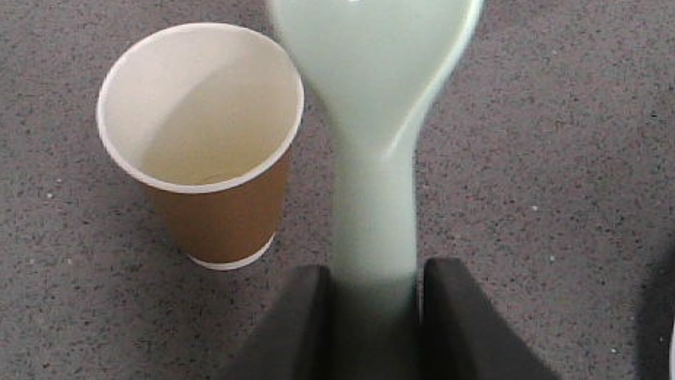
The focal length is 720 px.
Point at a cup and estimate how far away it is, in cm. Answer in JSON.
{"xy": [202, 101], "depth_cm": 36.4}
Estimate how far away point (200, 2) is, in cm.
50.4
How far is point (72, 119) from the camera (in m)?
0.445
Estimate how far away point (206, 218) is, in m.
0.322
